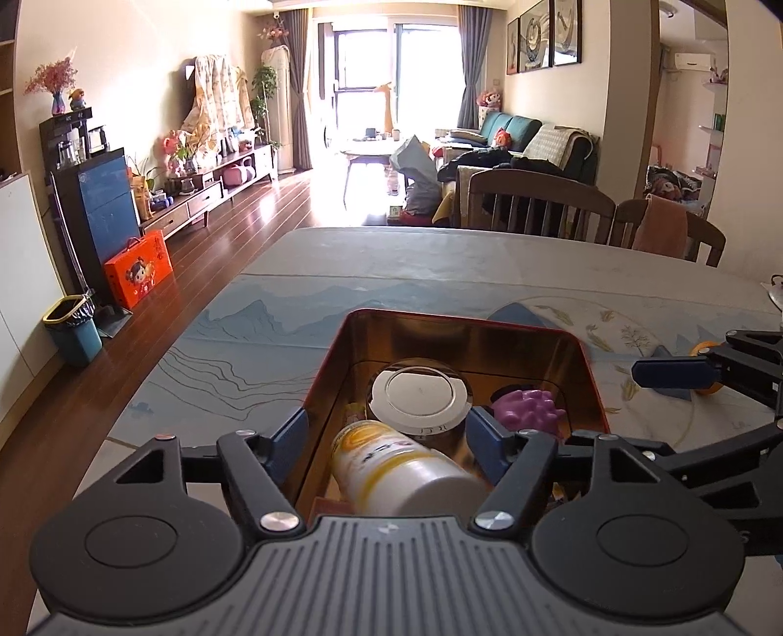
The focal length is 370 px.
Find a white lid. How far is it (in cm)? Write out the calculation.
Position in the image: (417, 400)
Edge pixels: (370, 400), (469, 400)
Size in the image = 469 − 370 = 99 px
True size ≈ 6.9 cm
Distance = focal length × true size / size in the image = 370 × 6.9 / 99 = 25.8 cm
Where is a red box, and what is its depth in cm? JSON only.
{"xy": [140, 265], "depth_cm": 180.6}
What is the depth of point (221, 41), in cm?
271.9
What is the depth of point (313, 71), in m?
3.92
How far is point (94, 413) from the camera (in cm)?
113.6
